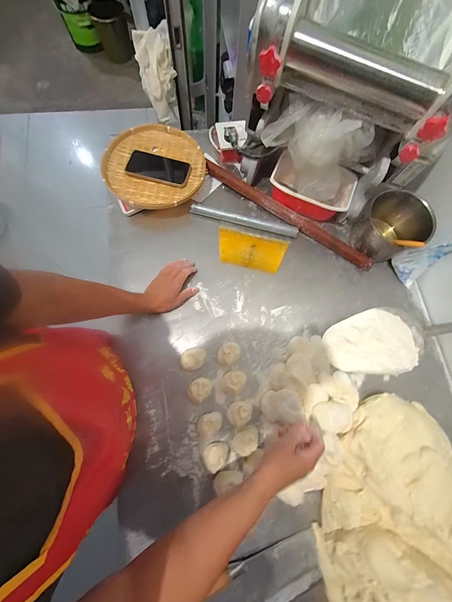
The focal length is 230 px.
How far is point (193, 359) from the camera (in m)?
0.514
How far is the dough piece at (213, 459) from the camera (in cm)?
47.9
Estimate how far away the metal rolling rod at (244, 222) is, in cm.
62.8
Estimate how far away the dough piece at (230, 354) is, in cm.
53.0
